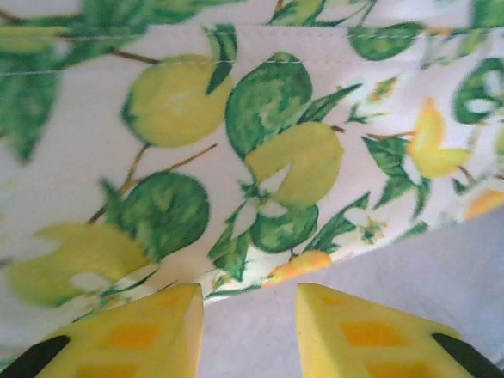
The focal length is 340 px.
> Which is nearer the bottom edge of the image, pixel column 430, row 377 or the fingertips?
pixel column 430, row 377
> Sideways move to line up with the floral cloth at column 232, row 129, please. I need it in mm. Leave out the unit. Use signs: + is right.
-4
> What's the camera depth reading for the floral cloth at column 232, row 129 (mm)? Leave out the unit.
75
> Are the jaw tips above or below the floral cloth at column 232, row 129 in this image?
below
